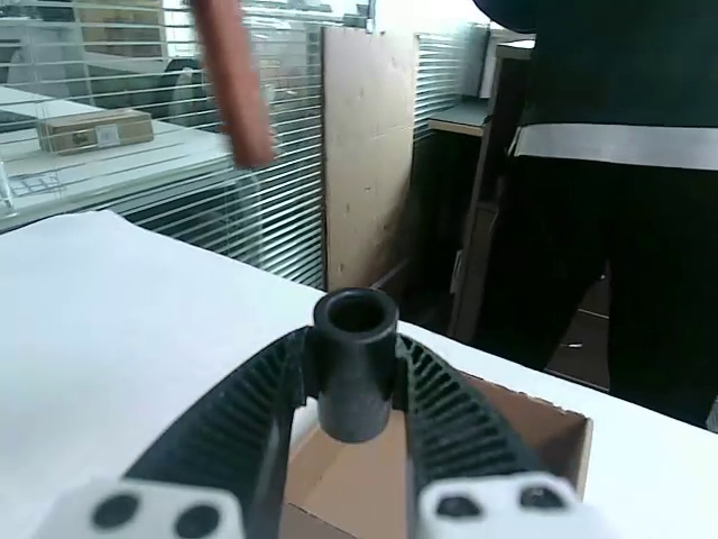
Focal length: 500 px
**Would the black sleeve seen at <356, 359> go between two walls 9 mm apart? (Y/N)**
N

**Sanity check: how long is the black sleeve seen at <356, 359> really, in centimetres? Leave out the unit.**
4.3

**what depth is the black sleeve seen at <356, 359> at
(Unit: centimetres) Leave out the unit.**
12.0

